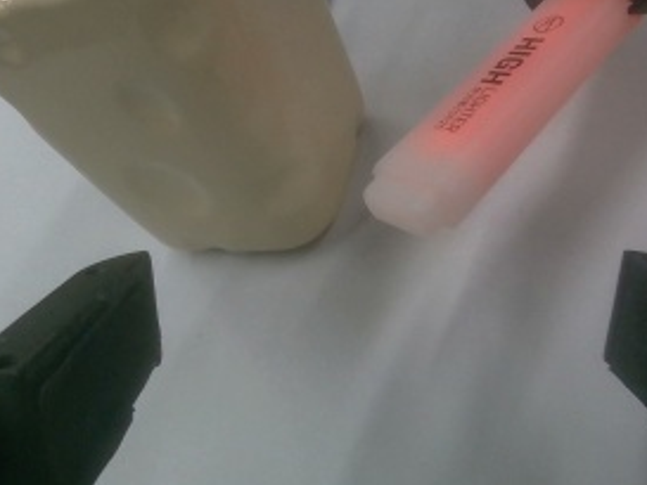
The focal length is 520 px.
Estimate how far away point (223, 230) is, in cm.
17.3
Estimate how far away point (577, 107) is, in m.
0.180
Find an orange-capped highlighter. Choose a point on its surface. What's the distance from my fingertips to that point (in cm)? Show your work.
Where the fingertips would meet: pixel (373, 275), depth: about 11.4 cm
Orange-capped highlighter: pixel (449, 159), depth: about 11.4 cm
Ahead = object depth - fingertip depth = 11.4 - 11.4 = 0.0 cm
Right of the fingertips: about 1.7 cm
Down from the fingertips: about -2.6 cm
Distance = sqrt(ahead^2 + right^2 + down^2) = sqrt(0.0^2 + 1.7^2 + (-2.6)^2) = 3.1 cm
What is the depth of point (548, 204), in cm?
16.2
